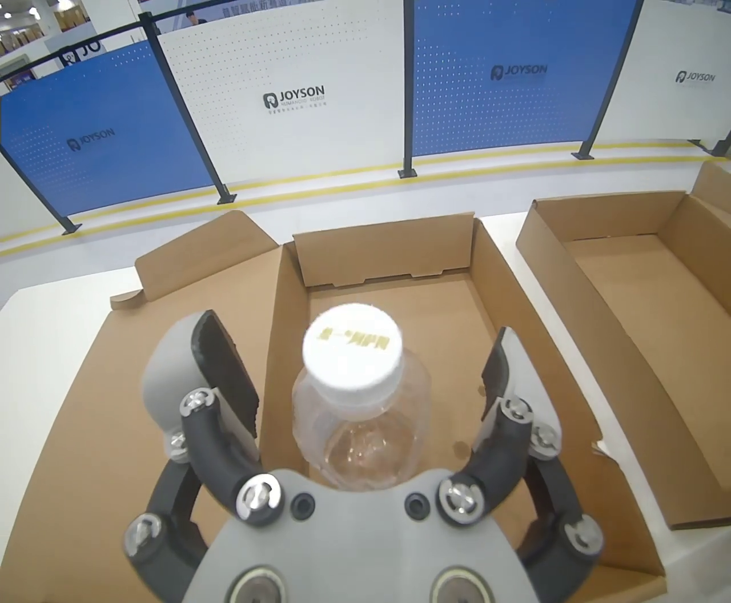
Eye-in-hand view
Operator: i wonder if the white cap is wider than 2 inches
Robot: No
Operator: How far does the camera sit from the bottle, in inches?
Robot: Close to 3.1 inches.
